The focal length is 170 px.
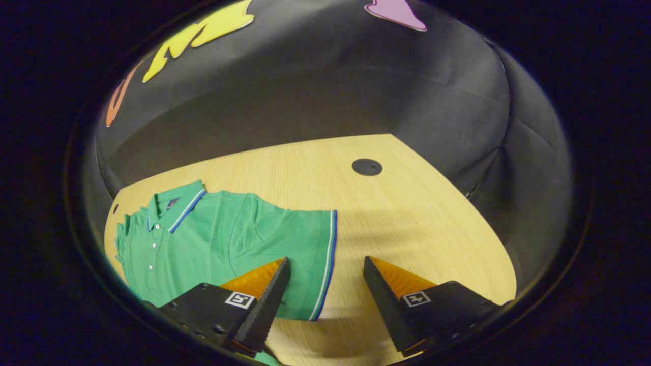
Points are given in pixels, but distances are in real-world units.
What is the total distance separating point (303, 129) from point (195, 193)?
265 mm

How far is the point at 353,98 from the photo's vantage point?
279 mm

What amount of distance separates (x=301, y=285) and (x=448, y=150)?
18.44 inches

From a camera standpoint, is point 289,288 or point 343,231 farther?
point 343,231

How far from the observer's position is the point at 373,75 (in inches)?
9.19

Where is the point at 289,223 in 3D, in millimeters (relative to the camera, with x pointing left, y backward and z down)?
(44, -183, 48)

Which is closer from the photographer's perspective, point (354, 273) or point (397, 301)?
point (397, 301)

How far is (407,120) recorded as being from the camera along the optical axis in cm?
32.3

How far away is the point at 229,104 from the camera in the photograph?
23.2 cm

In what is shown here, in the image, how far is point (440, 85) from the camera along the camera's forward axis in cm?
22.7

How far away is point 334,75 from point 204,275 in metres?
0.390

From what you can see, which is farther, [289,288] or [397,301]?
[289,288]

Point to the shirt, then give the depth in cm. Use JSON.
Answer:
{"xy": [218, 244], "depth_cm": 15.2}

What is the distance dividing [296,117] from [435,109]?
328 mm

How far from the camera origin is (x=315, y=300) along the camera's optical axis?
11.4cm

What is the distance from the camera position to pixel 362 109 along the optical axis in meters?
0.306

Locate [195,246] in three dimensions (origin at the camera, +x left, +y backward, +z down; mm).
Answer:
(166, -141, 85)

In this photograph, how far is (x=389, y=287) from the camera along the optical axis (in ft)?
0.269
